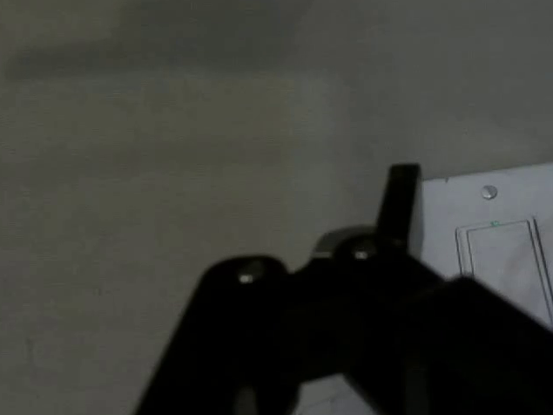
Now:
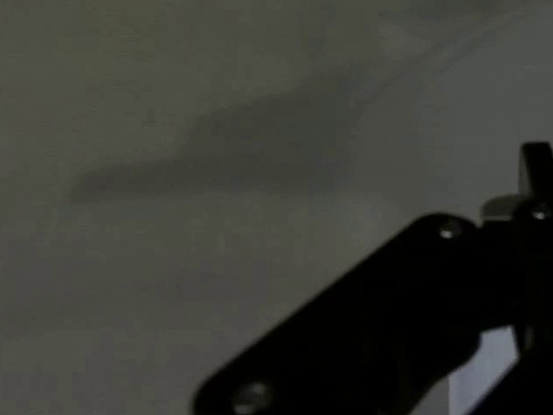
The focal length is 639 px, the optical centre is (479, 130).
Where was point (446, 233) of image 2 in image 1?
on the gripper
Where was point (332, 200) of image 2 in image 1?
[278, 78]
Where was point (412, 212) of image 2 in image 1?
[356, 87]
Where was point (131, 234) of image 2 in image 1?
[77, 111]
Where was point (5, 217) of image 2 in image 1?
out of view
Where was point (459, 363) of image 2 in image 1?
on the gripper
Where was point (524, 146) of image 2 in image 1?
moved
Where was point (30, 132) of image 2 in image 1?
out of view
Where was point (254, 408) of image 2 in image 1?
on the gripper
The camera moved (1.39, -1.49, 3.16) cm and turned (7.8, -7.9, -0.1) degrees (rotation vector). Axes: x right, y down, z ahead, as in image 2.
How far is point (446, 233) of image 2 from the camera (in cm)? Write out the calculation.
Match in image 1: it moves with the camera, so can't triangulate
Estimated depth ≈ 11.9 cm
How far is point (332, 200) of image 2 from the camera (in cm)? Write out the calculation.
Match in image 1: (278, 78)
Lens distortion: small
Corrected for the turn = (278, 78) rotated by (-7.8, 7.9, 0.1) degrees = (372, 165)
Parallax in x = 372 - 332 = 40 px
Pixels from centre = 372 - 479 = -107 px
Depth = (focal length · move right - pixels from centre · move ahead) / parallax = (639 · 1.39 - (-107) · 3.16) / 40 = (888.21 - (-338.12)) / 40 = 1226.33 / 40 = 30.7 cm
